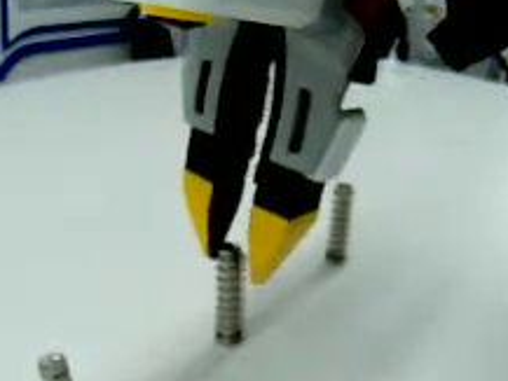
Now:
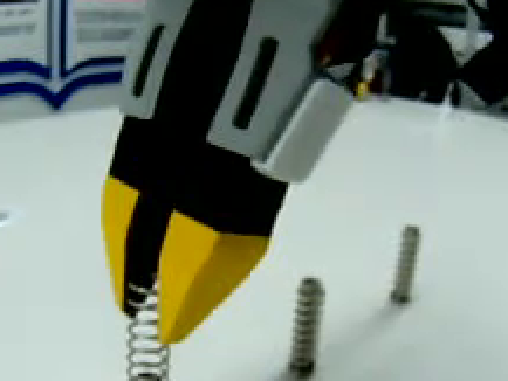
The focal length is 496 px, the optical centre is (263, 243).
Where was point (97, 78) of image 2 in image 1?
[41, 46]
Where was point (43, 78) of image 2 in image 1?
out of view
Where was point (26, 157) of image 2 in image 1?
out of view
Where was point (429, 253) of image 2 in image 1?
[363, 211]
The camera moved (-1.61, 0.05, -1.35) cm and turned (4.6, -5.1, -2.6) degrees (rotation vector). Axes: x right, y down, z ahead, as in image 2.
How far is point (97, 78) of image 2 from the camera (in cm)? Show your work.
In image 1: (41, 46)
Lens distortion: too large to triangulate
Depth ~ 224.5 cm
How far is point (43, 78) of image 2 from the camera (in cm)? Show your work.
In image 1: out of view, so can't triangulate
Depth ~ 203.6 cm
